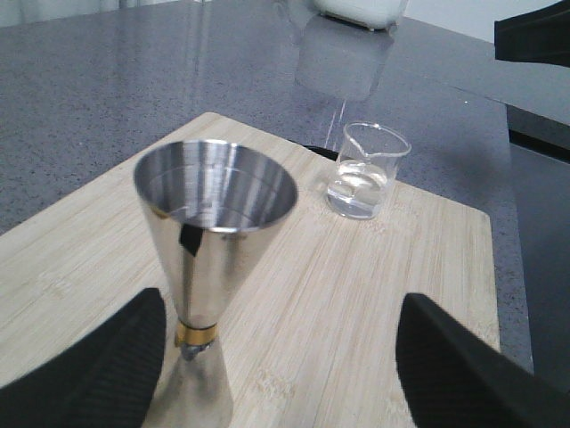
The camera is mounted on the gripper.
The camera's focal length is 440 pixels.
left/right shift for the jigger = Left 2.2 cm.
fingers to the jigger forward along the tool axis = 4.1 cm.
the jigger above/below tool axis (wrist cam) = Up 1.9 cm.
